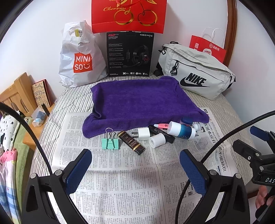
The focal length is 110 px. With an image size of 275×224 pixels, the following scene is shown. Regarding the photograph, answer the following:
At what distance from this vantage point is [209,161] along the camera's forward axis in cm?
22.2

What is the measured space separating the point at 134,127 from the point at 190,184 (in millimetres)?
209

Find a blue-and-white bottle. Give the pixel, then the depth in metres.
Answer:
(182, 130), 0.252 metres

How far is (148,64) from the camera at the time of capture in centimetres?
46.3

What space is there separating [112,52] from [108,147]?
40.3 centimetres

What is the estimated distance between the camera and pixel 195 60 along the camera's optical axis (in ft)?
1.205

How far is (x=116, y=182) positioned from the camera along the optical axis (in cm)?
18.9

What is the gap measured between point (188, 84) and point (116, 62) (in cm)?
34.9

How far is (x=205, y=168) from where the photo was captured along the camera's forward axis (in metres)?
0.067

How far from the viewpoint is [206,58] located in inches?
13.96

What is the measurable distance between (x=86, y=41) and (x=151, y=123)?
0.370 meters

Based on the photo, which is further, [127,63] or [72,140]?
[127,63]

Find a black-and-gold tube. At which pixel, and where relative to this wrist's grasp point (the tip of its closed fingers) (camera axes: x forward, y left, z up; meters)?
[131, 142], offset (0.123, 0.010, -0.022)

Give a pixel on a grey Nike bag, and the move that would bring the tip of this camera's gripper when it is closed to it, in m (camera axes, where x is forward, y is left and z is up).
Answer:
(195, 72), offset (0.246, -0.264, 0.241)

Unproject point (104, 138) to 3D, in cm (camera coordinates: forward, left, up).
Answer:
(26.8, 8.4, -5.0)

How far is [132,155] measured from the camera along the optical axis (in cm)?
23.9

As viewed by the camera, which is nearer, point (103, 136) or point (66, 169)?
point (66, 169)

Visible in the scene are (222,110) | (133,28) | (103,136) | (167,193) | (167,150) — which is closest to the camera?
(167,193)

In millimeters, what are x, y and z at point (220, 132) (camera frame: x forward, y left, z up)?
(288, -303, -46)

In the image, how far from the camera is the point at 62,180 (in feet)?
0.180

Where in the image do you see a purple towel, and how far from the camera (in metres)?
[141, 101], 0.367 metres

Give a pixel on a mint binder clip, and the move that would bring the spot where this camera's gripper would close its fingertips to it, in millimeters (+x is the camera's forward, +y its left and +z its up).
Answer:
(110, 142), offset (114, 62, -21)

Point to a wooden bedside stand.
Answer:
(30, 138)
